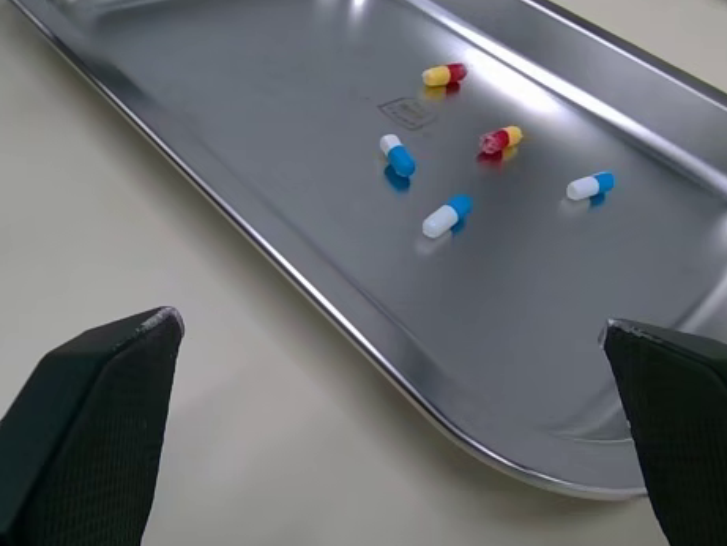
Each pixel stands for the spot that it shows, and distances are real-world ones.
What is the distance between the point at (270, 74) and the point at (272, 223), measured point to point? 11.6 cm
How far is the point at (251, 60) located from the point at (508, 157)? 11.4 cm
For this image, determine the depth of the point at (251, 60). 26.0 cm
